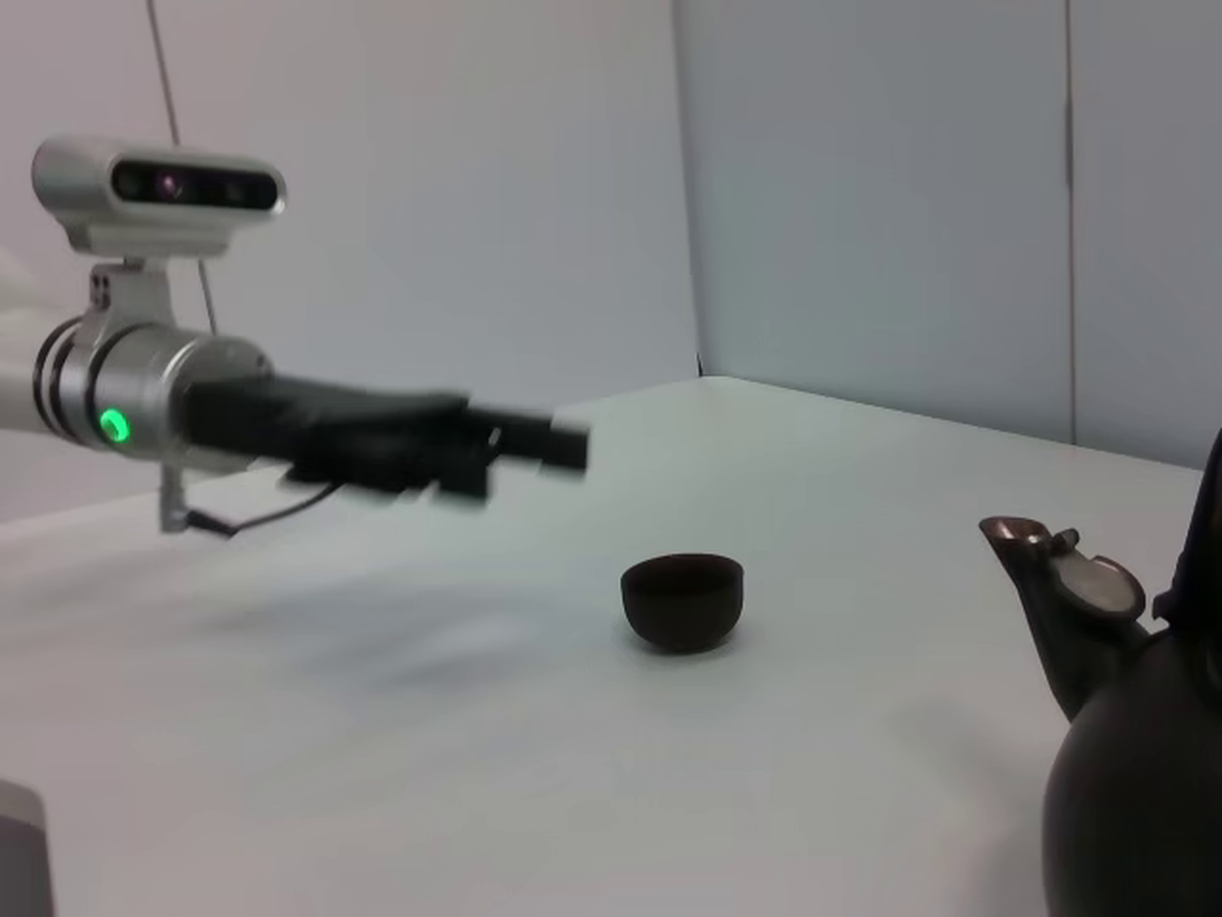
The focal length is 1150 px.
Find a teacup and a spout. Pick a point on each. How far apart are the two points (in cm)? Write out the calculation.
Teacup: at (682, 598), depth ~ 45.7 cm
Spout: at (1049, 575), depth ~ 29.2 cm
Offset in the image plane ~ 8.7 cm
Depth offset = 45.7 - 29.2 = 16.5 cm
Distance = sqrt(offset in the image plane**2 + depth offset**2) = sqrt(8.7**2 + 16.5**2) = 18.7 cm
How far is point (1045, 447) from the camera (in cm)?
70.1
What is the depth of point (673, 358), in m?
1.023
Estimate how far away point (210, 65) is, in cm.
80.2
